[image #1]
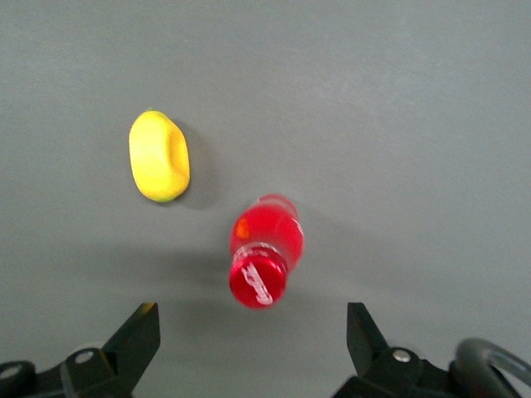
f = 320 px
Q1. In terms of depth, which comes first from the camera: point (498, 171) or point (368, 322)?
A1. Point (368, 322).

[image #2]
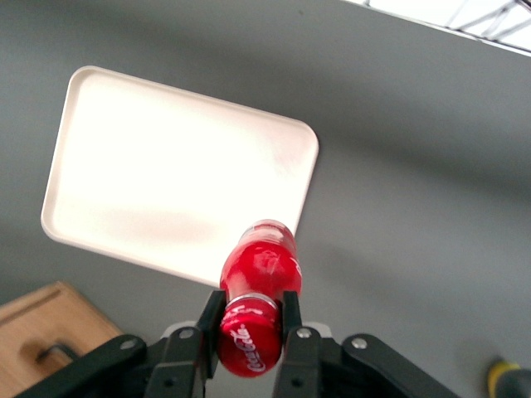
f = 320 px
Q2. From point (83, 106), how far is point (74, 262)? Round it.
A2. Roughly 10 inches.

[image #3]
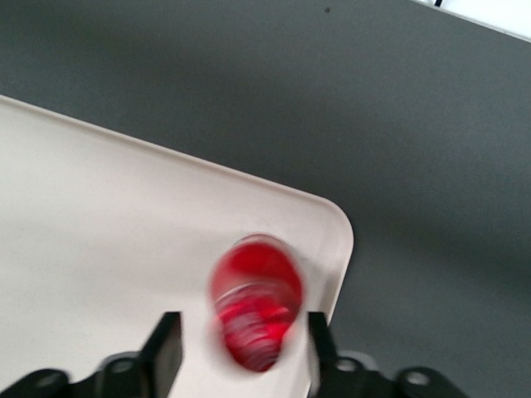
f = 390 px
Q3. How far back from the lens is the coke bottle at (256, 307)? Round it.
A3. Roughly 7 inches.

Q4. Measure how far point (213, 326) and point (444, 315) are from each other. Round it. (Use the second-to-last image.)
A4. Roughly 19 inches.

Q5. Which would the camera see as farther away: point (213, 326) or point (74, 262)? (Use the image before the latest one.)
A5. Point (74, 262).

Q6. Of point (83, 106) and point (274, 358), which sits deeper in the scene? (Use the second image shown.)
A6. Point (83, 106).

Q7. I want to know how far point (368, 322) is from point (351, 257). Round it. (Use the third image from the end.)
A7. Roughly 8 inches.

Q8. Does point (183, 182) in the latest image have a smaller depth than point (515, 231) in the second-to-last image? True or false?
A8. True.

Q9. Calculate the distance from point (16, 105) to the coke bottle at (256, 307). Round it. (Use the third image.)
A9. Roughly 11 inches.

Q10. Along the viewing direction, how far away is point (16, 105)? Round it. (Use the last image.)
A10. Roughly 12 inches.

